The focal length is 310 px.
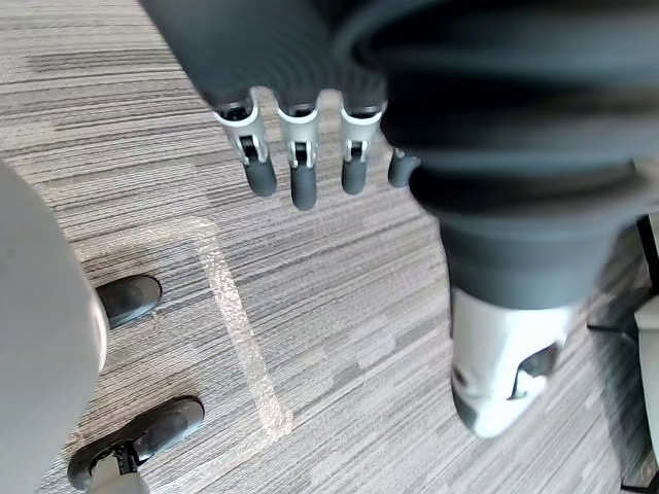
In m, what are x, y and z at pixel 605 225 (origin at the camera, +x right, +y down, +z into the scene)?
(0.040, -0.004, 0.048)

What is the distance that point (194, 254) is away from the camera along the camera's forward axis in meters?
0.55

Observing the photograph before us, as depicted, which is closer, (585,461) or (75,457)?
(75,457)

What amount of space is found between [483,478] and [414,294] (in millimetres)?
535

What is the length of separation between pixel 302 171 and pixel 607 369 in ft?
5.10

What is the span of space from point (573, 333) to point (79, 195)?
4.694 ft

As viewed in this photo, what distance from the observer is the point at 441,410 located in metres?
0.79

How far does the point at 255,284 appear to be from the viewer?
595 millimetres

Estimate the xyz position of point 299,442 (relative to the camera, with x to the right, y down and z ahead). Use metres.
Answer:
(-0.081, 0.366, 0.605)

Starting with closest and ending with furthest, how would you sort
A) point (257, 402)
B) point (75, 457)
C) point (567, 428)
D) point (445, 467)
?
1. point (75, 457)
2. point (257, 402)
3. point (445, 467)
4. point (567, 428)

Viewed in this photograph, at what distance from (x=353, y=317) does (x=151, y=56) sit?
2.050 feet

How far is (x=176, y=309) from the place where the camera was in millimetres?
526

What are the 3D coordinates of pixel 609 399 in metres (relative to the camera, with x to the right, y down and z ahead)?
(1.023, 0.559, 1.187)

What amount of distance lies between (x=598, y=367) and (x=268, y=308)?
4.220ft

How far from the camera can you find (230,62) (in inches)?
2.56

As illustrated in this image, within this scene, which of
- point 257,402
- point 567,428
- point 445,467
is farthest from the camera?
point 567,428

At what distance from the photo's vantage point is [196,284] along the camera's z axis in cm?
54.4

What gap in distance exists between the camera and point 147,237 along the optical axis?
516mm

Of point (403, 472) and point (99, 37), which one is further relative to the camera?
point (403, 472)

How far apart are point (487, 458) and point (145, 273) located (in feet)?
3.12

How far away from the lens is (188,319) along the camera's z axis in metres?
0.53

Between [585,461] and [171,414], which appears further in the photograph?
[585,461]

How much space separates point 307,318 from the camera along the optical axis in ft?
2.10
